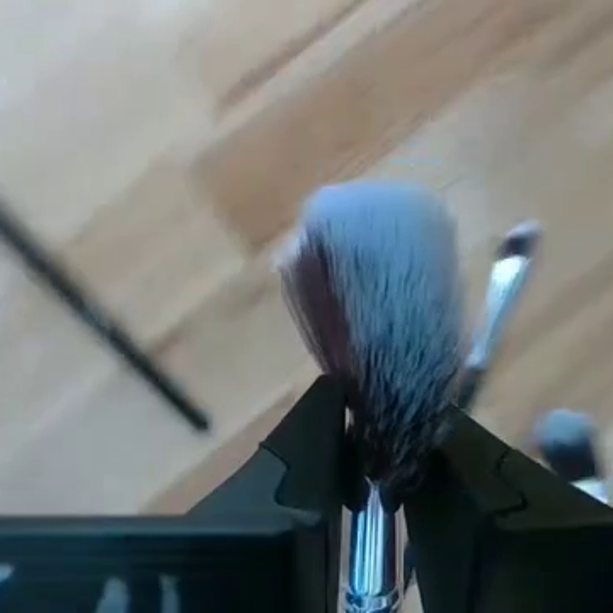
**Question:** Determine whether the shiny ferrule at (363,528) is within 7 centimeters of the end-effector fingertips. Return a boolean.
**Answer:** true

